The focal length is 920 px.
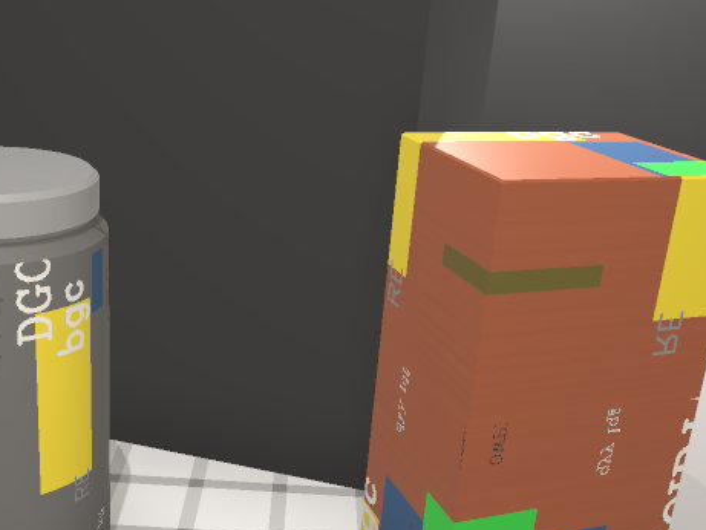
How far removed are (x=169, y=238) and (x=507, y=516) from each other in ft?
0.587

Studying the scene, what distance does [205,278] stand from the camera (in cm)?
38.6

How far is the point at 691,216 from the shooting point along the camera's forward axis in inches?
11.31

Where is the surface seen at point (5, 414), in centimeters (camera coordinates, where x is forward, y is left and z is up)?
(28.4, 10.9, -4.7)

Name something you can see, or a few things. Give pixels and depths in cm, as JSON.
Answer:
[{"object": "box", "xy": [539, 371], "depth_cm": 28.5}]

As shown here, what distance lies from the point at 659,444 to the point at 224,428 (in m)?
0.186

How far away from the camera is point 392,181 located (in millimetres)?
356

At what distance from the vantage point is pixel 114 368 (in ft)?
1.344

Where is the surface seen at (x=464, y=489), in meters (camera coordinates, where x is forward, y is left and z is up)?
(0.289, -0.035, -0.071)

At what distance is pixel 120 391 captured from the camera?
0.413m

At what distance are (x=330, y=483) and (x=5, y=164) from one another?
196mm

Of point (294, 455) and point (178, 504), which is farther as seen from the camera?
point (294, 455)

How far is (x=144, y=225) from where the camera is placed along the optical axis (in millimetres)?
385

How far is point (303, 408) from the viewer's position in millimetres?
395

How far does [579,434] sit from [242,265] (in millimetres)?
154

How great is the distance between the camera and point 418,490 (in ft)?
1.031
